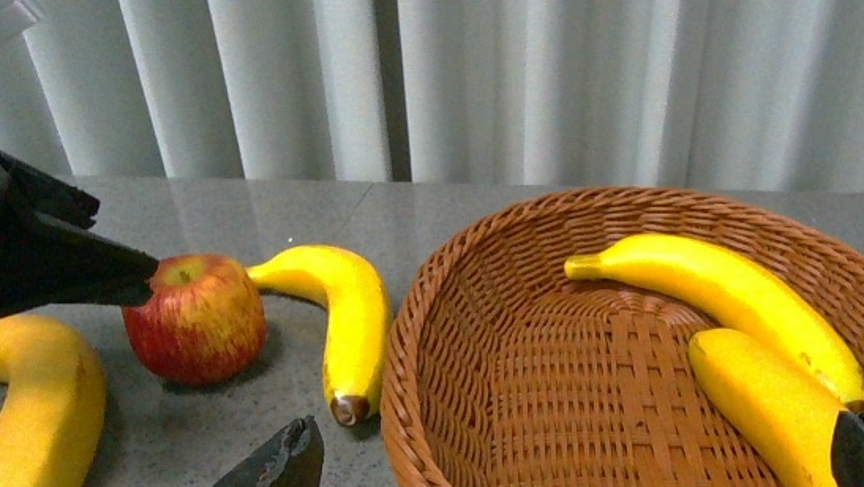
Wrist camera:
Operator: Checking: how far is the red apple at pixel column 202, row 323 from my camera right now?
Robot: 32.9 cm, roughly.
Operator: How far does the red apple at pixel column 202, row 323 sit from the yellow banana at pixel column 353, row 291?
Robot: That's roughly 8.3 cm.
